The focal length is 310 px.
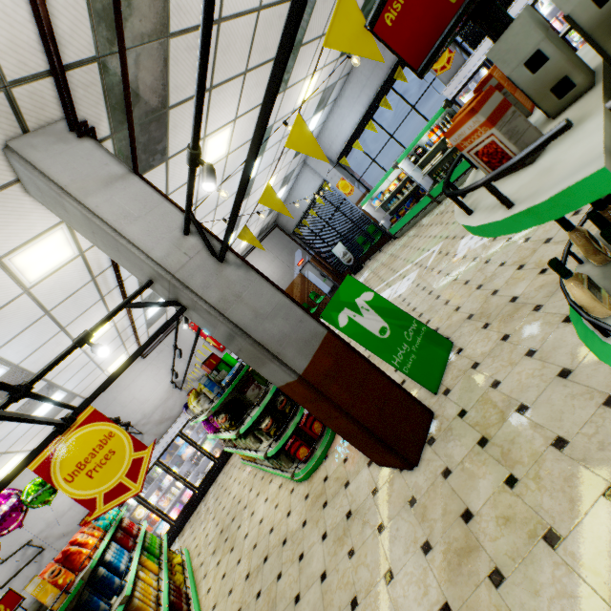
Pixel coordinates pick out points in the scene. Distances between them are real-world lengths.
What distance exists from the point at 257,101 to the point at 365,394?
598 cm

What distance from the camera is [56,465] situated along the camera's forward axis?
2.40m

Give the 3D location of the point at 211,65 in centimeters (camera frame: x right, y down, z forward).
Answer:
(-133, -338, 430)

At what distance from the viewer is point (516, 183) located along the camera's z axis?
0.77m

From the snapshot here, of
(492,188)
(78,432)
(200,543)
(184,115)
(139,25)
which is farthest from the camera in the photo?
(200,543)

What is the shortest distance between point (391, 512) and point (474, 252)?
4479 mm

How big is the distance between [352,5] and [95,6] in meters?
2.81

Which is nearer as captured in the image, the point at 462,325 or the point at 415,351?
the point at 415,351

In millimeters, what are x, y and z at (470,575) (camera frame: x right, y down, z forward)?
(1130, 1850, 2096)

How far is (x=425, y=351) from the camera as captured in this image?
3949 millimetres

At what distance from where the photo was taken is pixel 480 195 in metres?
0.95

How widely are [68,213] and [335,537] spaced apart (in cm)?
450

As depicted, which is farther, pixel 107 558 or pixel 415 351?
pixel 107 558

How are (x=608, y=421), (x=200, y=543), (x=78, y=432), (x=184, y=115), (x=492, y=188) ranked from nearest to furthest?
(x=492, y=188) → (x=608, y=421) → (x=78, y=432) → (x=184, y=115) → (x=200, y=543)

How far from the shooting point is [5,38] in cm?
228

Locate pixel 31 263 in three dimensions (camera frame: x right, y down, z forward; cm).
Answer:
(-360, -54, 400)

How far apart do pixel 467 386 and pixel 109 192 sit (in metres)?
4.20

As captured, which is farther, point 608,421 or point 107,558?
point 107,558

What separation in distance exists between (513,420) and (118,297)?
24.4ft

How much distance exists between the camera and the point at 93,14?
2.65m

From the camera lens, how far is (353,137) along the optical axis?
11.1 m

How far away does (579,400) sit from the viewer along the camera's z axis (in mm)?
2277

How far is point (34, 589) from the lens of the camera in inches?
137
